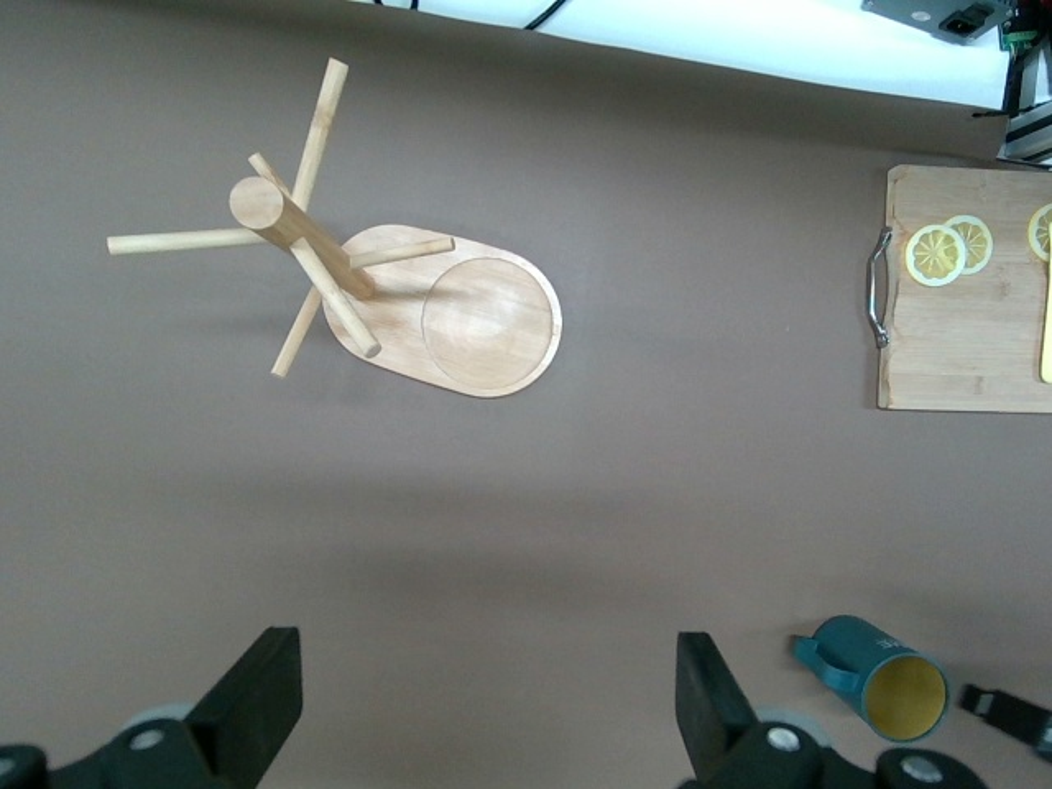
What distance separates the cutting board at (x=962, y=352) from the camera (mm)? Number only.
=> 621
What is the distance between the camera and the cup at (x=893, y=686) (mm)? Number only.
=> 584
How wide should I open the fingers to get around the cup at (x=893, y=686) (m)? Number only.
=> 0.072
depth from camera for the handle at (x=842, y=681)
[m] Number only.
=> 0.559
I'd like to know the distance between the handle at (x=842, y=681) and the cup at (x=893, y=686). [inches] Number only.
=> 2.6
